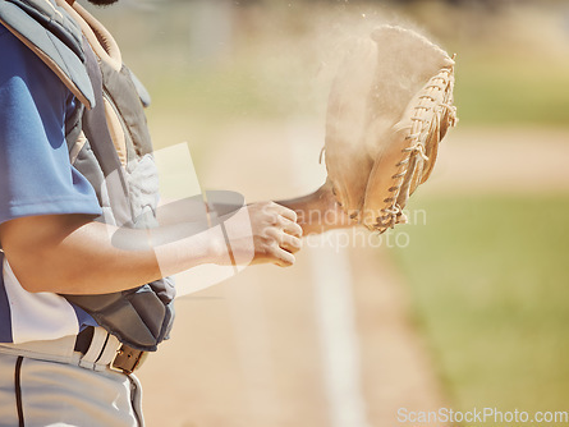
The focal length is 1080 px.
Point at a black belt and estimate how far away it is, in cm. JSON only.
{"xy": [122, 357], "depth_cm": 146.2}
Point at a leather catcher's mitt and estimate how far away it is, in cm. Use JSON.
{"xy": [386, 123], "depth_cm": 167.5}
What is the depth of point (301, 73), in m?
1.778
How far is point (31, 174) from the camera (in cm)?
120.3
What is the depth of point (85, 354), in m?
1.414
